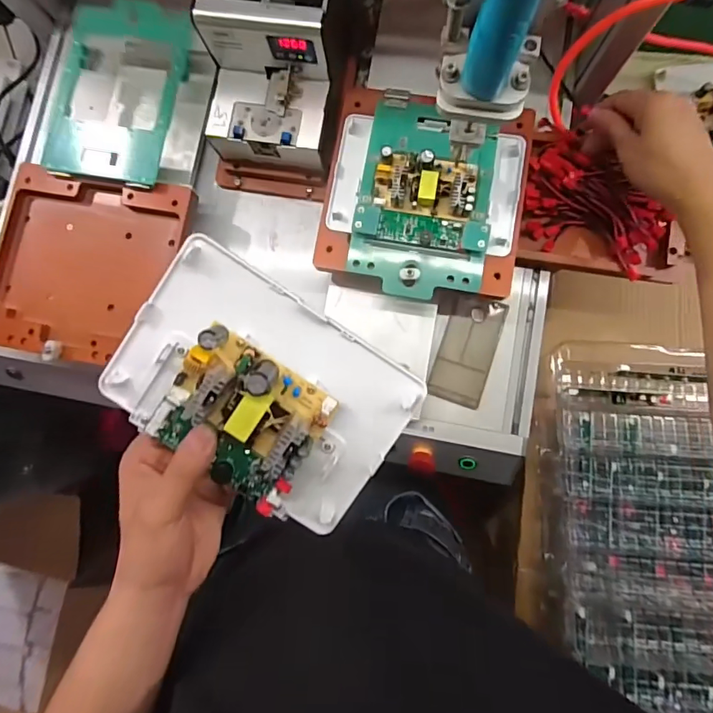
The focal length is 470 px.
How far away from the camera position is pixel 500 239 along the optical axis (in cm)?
46.1

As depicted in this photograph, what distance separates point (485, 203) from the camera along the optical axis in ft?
1.498

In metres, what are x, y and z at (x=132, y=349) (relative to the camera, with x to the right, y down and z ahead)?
(-0.152, -0.006, 0.323)

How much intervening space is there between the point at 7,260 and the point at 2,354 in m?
0.131

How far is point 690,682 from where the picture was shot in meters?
0.468

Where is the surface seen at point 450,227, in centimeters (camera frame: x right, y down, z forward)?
(9.2, -12.9, 45.6)

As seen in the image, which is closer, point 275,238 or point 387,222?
point 387,222

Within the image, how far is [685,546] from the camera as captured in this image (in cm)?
48.7

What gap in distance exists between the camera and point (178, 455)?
0.315 meters

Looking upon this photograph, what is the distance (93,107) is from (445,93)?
480mm

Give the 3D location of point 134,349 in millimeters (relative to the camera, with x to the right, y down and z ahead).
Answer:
(-150, -6, 322)

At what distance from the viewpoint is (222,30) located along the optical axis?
1.366 ft

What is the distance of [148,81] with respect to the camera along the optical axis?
54.8 cm

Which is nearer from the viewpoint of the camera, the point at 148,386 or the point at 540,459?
the point at 148,386

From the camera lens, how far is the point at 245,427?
0.988 ft

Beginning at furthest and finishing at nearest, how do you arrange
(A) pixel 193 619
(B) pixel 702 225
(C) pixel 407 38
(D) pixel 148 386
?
(C) pixel 407 38 > (A) pixel 193 619 > (B) pixel 702 225 > (D) pixel 148 386

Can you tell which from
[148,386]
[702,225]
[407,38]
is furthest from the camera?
[407,38]

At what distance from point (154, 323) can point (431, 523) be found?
428 mm

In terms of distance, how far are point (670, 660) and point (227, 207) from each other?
647 mm

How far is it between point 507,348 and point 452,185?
18.6 cm

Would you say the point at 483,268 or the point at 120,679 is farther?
the point at 483,268

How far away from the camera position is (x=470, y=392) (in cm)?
52.0

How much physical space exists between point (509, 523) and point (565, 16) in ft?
2.050
